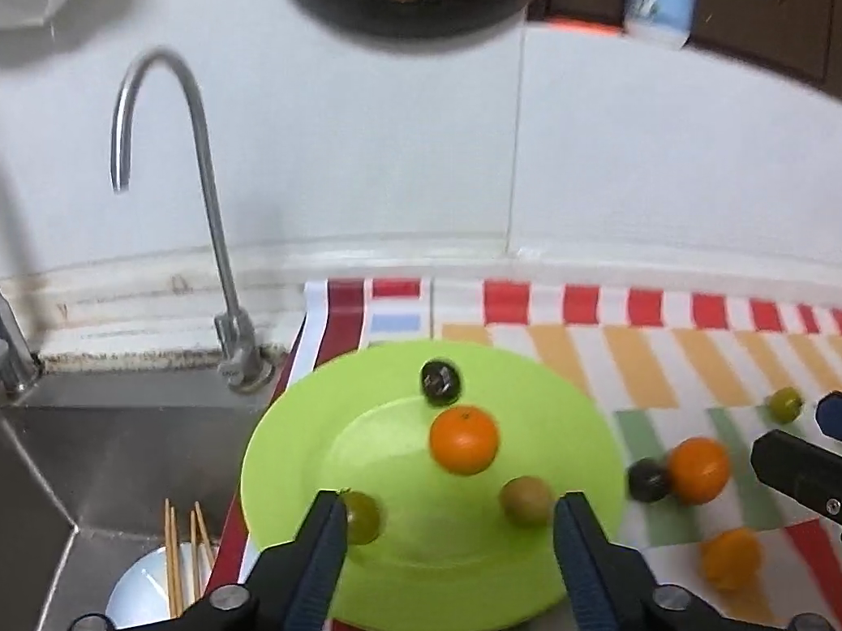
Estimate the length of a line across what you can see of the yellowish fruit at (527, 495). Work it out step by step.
True size ≈ 2.7 cm
Edges: (527, 476), (527, 527)
Size in pixels = 527 − 476 = 51 px
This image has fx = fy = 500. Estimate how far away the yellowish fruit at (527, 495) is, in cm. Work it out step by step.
Distance from the camera = focal length × true size ÷ size in pixels = 500 × 2.7 ÷ 51 = 26.5 cm
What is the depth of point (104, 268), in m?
0.406
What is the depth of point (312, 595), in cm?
8.3
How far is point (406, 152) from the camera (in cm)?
37.3
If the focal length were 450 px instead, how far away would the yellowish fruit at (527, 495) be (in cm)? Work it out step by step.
Distance from the camera = focal length × true size ÷ size in pixels = 450 × 2.7 ÷ 51 = 23.8 cm
